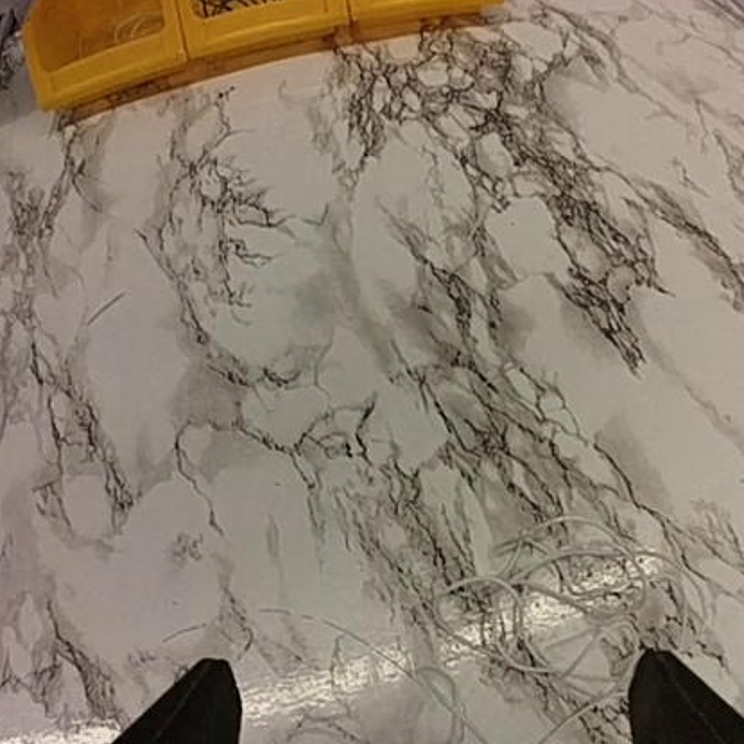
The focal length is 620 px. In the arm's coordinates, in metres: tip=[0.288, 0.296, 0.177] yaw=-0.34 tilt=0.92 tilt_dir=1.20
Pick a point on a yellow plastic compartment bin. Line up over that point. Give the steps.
Yellow plastic compartment bin: pixel (273, 9)
Where the gripper would land: (424, 677)
Error right in the image ≈ -0.106 m
Error up in the image ≈ 0.413 m
Image right, in the arm's axes = (cos(yaw), sin(yaw)) = (cos(-0.34), sin(-0.34)) = (0.943, -0.333)
Image up, in the arm's axes = (-sin(yaw), cos(yaw)) = (0.333, 0.943)
Move = error right · image right + error up · image up = -0.106 · (0.943, -0.333) + 0.413 · (0.333, 0.943) = (0.038, 0.425) m
New position = tip + move = (0.288, 0.296) + (0.038, 0.425) = (0.326, 0.721) m
Length of the move = √(0.038² + 0.425²) = 0.427 m
Already lined up (within 0.02 m)? 0.427 ≥ 0.02, so no
